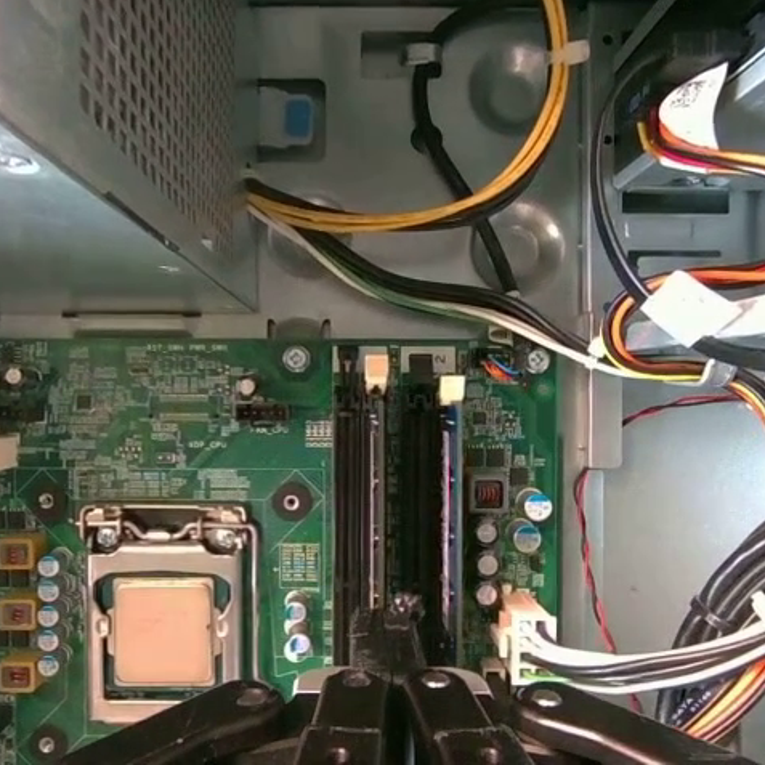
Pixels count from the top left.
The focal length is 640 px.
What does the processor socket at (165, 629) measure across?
The width across the processor socket at (165, 629) works out to 3.0 cm.
